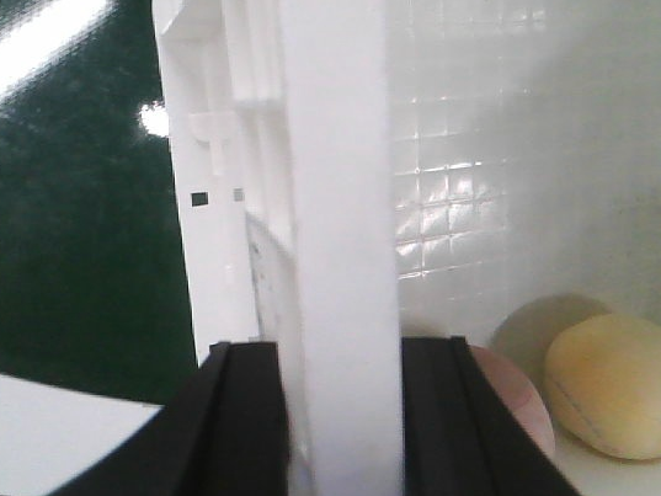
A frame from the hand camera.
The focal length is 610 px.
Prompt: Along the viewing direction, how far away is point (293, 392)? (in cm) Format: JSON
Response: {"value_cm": 8.8}

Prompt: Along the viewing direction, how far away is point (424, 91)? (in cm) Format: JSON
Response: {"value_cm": 32.9}

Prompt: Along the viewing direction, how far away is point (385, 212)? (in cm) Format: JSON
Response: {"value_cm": 7.7}

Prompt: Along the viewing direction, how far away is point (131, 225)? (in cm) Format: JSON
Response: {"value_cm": 35.4}

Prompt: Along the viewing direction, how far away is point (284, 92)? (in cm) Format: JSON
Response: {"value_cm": 7.4}

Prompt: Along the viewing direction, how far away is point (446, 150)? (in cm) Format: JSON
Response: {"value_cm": 33.6}

